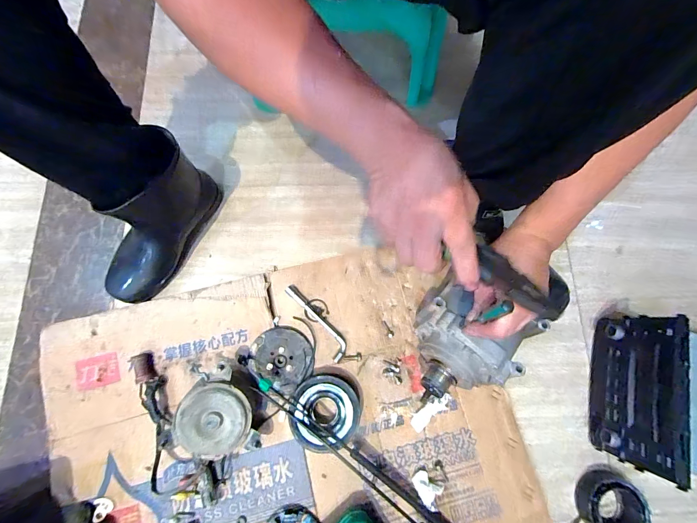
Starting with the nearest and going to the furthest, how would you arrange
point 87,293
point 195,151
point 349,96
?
1. point 349,96
2. point 87,293
3. point 195,151

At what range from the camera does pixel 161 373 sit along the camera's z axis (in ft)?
1.587

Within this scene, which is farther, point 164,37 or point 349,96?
point 164,37

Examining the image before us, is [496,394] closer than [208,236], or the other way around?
[496,394]

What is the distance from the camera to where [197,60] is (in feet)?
2.093

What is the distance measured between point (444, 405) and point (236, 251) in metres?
0.431

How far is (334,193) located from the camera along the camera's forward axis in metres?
0.579

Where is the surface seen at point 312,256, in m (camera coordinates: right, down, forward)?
(-0.063, -0.009, 0.542)

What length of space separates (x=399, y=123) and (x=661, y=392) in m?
0.506

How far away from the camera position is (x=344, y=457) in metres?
0.436

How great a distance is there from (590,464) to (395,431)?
32.4cm

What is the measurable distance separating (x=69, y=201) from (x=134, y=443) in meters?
0.441

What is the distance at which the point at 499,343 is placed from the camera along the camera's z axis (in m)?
0.395

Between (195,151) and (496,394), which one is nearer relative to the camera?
(496,394)

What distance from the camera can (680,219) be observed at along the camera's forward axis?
1.946 feet

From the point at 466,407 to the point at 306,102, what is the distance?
1.607 ft

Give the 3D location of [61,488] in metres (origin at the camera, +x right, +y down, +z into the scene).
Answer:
(-0.414, 0.328, 0.445)

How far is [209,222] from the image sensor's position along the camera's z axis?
1.834 ft

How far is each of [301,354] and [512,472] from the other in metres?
0.371

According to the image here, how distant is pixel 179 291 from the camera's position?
1.728 ft

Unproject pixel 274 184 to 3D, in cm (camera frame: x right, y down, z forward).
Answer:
(-13.9, -14.5, 58.1)

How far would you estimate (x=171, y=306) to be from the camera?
19.69 inches

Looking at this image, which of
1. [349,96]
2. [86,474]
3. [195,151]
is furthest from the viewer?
[195,151]
